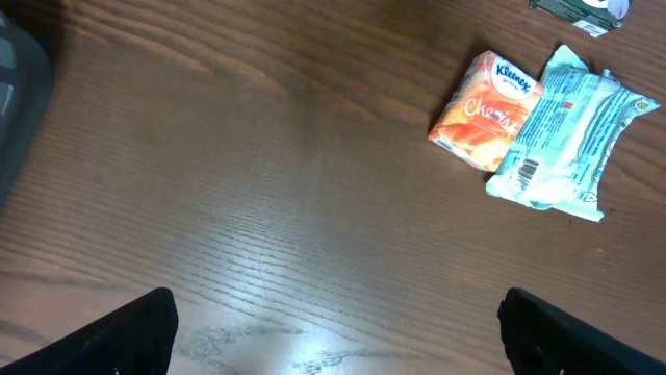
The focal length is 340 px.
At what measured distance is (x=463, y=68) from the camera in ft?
0.88

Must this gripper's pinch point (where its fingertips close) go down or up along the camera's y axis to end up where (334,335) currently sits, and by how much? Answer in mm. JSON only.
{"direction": "down", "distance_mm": 89}

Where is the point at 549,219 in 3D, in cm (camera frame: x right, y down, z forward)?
(18.4, 2.6, 28.7)

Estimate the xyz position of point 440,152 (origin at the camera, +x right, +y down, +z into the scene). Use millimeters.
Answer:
(86, -29, 274)

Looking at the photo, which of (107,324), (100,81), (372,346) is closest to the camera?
(107,324)

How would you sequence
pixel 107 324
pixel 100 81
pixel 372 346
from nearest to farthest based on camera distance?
pixel 107 324, pixel 100 81, pixel 372 346

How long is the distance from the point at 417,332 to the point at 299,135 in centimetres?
19.3

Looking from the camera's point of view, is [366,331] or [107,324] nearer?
[107,324]

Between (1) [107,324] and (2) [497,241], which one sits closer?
(1) [107,324]

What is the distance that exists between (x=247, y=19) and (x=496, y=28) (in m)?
0.20

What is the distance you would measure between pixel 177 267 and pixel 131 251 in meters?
0.04

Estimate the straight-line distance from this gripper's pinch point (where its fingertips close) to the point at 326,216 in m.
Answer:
0.18

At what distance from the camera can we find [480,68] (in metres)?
0.24

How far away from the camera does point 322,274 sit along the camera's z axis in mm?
275

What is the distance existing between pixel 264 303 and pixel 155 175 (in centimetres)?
13.2

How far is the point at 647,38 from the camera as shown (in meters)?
0.28

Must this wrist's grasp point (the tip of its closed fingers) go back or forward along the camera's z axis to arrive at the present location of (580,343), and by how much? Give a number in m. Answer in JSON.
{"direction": "back", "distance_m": 0.032}

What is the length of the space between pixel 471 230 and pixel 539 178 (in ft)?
0.21

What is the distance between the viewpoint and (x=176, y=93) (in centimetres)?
25.3

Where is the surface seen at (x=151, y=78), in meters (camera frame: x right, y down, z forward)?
(-0.137, -0.082, 0.251)

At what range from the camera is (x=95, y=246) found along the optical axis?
0.848ft

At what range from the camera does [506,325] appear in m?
0.09

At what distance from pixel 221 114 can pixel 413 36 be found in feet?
0.53

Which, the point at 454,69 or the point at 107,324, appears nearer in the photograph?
the point at 107,324

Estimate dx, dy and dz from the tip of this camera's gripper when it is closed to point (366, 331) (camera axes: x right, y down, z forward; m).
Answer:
(0.028, 0.087, 0.188)

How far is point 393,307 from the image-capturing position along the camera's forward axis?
28.3 cm

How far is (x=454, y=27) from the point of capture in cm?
26.5
